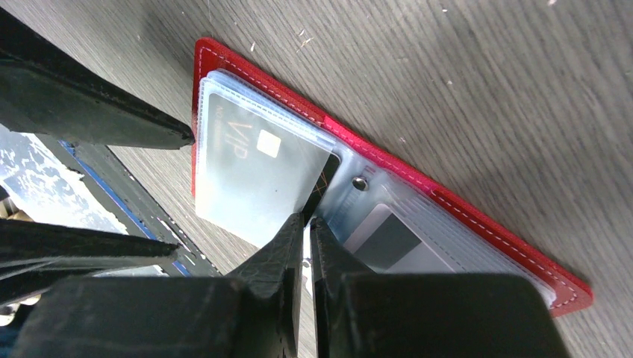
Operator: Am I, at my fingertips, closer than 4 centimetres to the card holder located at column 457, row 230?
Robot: nope
